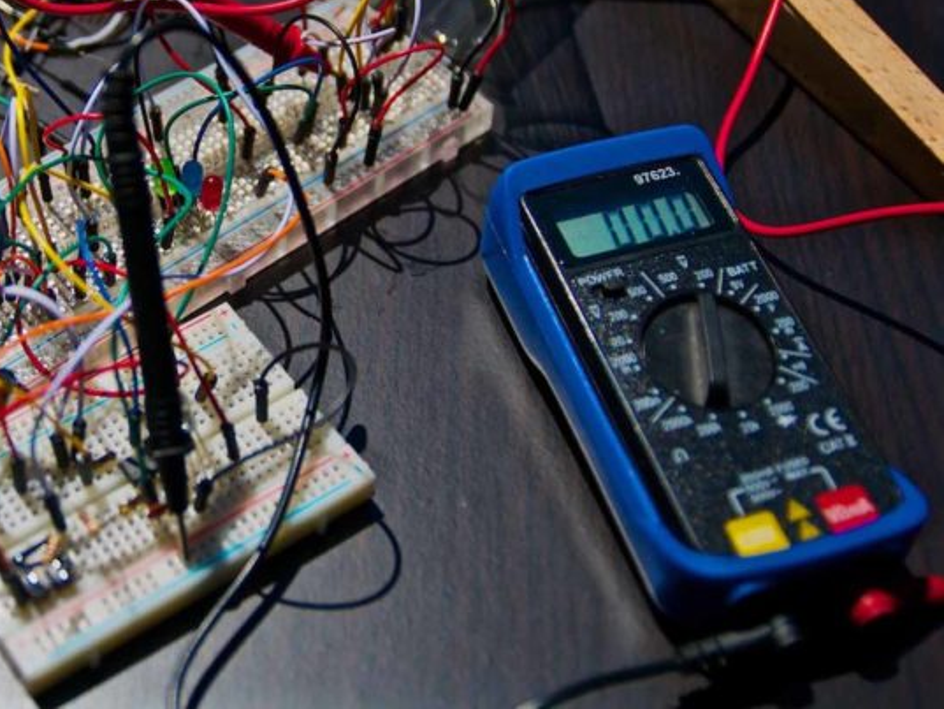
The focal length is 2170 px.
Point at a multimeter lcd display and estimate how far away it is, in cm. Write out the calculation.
Position in the image: (628, 210)
Edges: (538, 222), (718, 197)
Size in pixels = sqrt((718 - 538)^2 + (222 - 197)^2) = 182 px
True size: about 4.2 cm
Distance = focal length * true size / size in pixels = 2170 * 4.2 / 182 = 50.1 cm
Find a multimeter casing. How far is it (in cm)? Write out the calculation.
Position in the image: (602, 426)
Edges: (510, 166), (763, 592)
Size in pixels = sqrt((763 - 510)^2 + (592 - 166)^2) = 495 px
True size: about 10.9 cm
Distance = focal length * true size / size in pixels = 2170 * 10.9 / 495 = 47.8 cm
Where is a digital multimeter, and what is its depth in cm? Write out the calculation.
Position in the image: (686, 373)
Edges: (549, 155), (809, 577)
Size in pixels = sqrt((809 - 549)^2 + (577 - 155)^2) = 496 px
True size: about 11.0 cm
Distance = focal length * true size / size in pixels = 2170 * 11.0 / 496 = 48.1 cm
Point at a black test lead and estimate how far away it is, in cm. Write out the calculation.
Position in the image: (146, 298)
Edges: (115, 69), (185, 555)
Size in pixels = sqrt((185 - 115)^2 + (555 - 69)^2) = 491 px
True size: about 9.6 cm
Distance = focal length * true size / size in pixels = 2170 * 9.6 / 491 = 42.4 cm
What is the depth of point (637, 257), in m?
0.499
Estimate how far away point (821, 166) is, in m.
0.561
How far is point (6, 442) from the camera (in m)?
0.486
